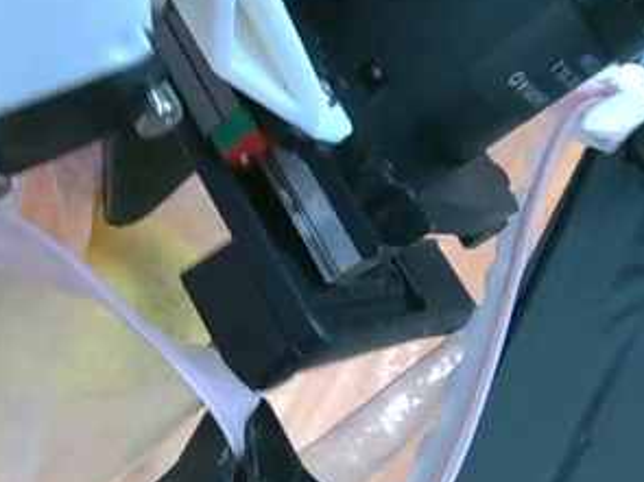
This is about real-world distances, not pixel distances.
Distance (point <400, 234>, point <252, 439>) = 4 centimetres
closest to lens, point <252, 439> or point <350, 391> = point <252, 439>
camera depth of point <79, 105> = 10 centimetres
